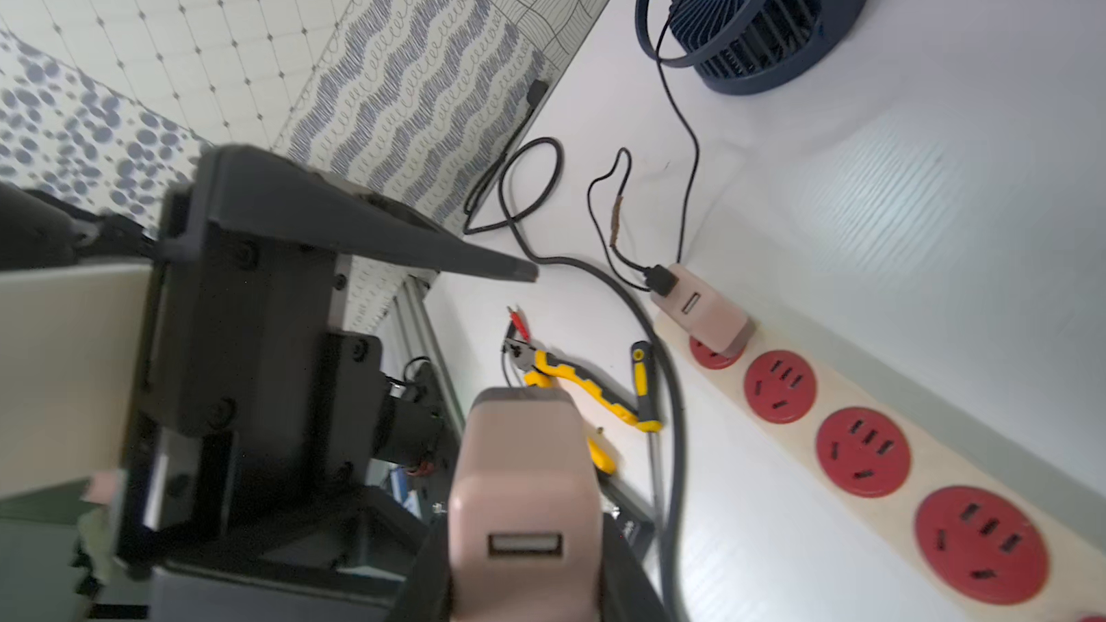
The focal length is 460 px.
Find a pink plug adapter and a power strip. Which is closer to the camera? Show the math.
Pink plug adapter: at (693, 303), depth ≈ 25.1 cm
Power strip: at (1031, 580), depth ≈ 16.2 cm
Comparison: 16.2 < 25.1
Closer: power strip
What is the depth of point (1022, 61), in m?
0.245
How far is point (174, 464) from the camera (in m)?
0.116
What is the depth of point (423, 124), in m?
0.693
